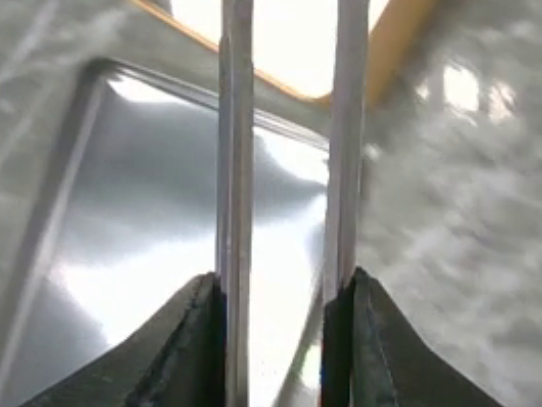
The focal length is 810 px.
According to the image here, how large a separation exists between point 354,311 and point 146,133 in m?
0.205

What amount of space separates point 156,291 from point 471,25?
0.154 m

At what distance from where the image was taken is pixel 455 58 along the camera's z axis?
10.92 inches

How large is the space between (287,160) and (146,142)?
59mm

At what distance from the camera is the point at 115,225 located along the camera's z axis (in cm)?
32.2

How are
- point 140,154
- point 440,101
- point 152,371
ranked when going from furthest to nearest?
point 140,154 > point 440,101 > point 152,371

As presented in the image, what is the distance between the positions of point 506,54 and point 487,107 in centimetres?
1.9

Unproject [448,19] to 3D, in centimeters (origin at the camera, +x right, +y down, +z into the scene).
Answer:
(6.2, -6.4, 27.8)

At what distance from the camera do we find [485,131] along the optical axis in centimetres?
27.3

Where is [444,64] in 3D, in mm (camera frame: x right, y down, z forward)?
(61, -49, 278)

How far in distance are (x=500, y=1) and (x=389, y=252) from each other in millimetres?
95

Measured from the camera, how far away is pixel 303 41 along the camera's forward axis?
29.6 centimetres

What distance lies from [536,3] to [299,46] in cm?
8.5

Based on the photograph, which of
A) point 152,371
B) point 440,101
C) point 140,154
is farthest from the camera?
point 140,154

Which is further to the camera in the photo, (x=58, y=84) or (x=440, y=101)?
(x=58, y=84)

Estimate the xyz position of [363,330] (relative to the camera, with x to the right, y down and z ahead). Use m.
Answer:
(0.013, 0.018, 0.113)

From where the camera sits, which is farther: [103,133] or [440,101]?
[103,133]

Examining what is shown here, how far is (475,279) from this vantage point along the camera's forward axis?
0.897 ft

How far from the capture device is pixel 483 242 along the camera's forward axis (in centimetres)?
27.3

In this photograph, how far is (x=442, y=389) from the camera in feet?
0.299

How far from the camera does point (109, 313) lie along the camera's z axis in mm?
322

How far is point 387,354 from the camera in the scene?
0.336ft
